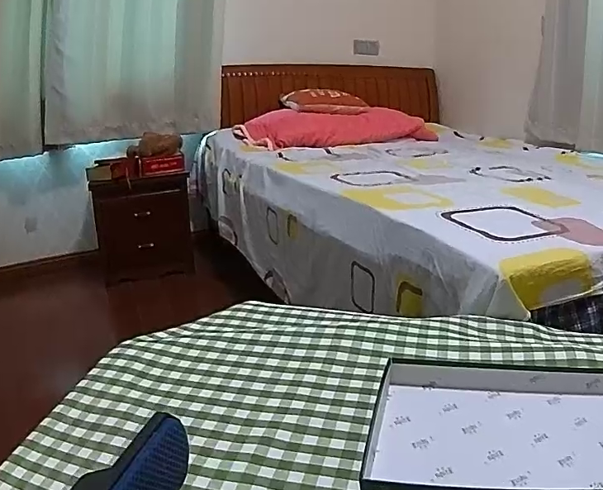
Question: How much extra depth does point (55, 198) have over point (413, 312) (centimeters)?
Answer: 142.2 centimetres

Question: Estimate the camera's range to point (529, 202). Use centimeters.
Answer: 118.6 centimetres

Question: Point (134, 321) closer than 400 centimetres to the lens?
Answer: yes

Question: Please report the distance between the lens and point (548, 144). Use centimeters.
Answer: 221.0 centimetres

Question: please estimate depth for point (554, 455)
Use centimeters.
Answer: 43.2 centimetres

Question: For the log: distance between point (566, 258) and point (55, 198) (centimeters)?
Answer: 235.7 centimetres

